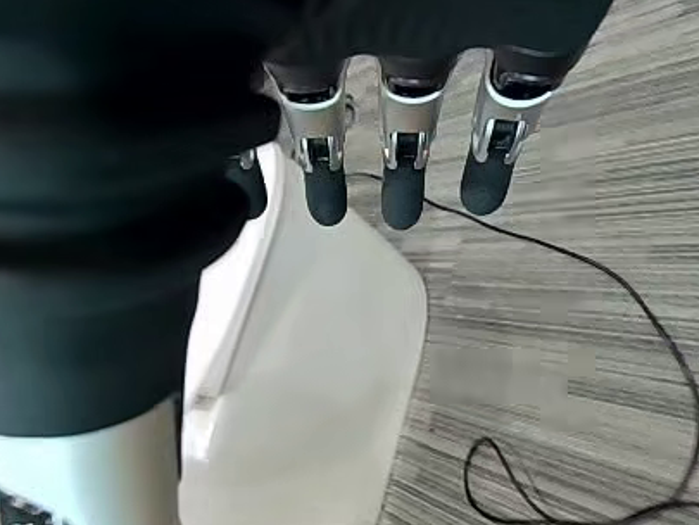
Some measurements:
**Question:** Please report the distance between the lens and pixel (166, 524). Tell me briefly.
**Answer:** About 12.2 cm.

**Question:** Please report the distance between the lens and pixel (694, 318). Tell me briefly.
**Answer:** About 62.2 cm.

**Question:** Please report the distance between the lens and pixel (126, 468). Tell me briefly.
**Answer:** About 10.8 cm.

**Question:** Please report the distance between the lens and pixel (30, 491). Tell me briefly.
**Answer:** About 10.4 cm.

